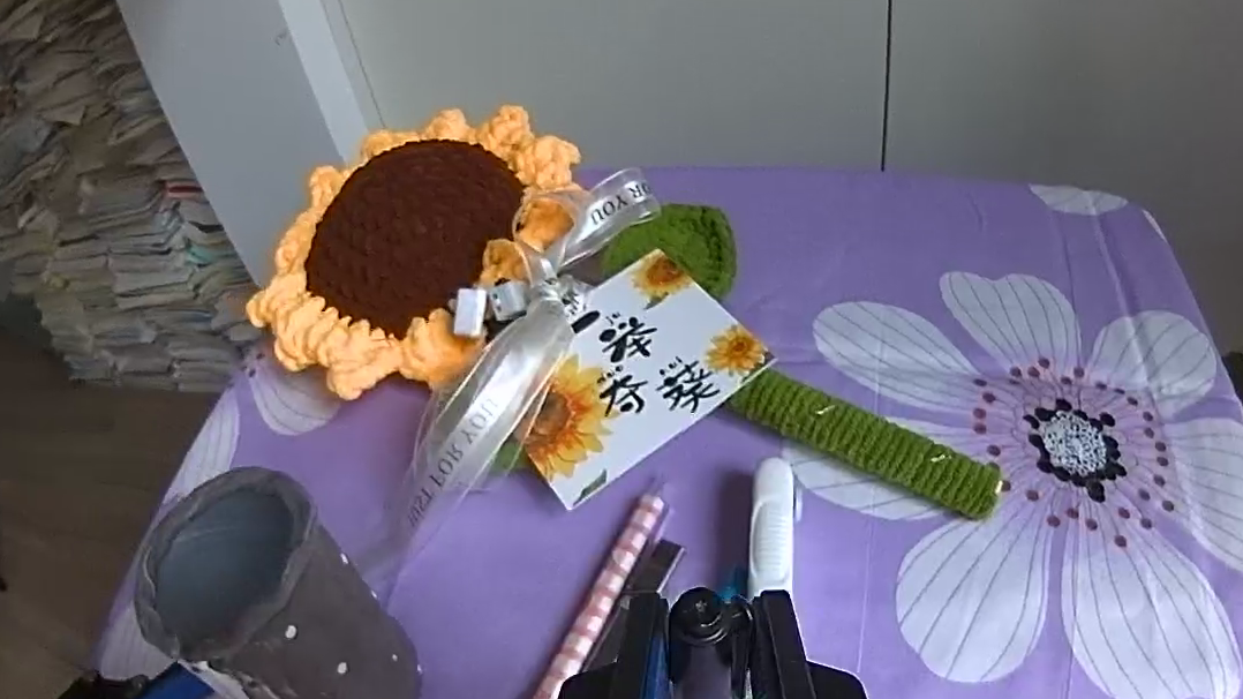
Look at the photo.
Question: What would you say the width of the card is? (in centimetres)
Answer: Approx. 10.7cm

